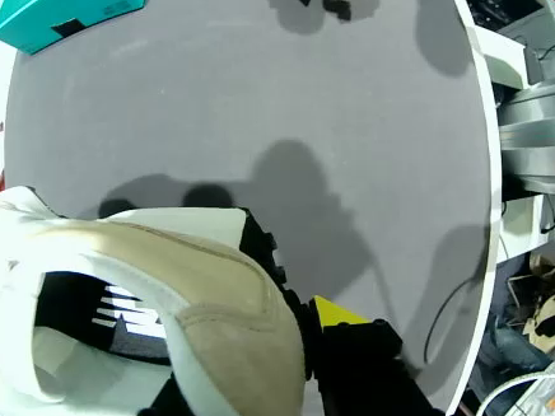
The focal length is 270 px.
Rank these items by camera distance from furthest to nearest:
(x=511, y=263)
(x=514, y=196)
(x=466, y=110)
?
1. (x=511, y=263)
2. (x=514, y=196)
3. (x=466, y=110)

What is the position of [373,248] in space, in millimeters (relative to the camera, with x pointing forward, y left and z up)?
(392, -146, -63)

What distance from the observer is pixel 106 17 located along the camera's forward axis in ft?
1.01

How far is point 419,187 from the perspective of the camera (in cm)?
38.5

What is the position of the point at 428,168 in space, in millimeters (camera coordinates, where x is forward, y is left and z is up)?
(383, -242, 63)

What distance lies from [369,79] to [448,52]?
19.3 centimetres

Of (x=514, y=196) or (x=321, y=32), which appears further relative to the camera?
(x=514, y=196)

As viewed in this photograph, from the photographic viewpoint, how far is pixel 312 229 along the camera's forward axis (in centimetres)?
38.2

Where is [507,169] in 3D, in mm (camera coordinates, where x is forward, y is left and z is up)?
(621, -726, 118)

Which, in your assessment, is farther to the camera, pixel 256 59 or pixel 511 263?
pixel 511 263

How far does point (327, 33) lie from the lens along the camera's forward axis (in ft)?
1.14

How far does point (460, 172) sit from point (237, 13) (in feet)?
1.50

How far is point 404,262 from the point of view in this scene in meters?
0.40

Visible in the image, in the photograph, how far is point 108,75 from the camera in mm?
334

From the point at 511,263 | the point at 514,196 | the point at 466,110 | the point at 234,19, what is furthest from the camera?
the point at 511,263

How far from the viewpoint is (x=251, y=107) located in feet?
1.17

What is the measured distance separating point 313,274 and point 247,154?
19.8cm

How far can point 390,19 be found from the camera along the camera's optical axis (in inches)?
13.69

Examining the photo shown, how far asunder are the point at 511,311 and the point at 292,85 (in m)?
2.10

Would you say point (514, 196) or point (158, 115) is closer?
point (158, 115)

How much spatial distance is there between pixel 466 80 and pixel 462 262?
13.61 inches

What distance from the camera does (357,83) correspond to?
360 mm

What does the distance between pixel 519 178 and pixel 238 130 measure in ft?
2.79
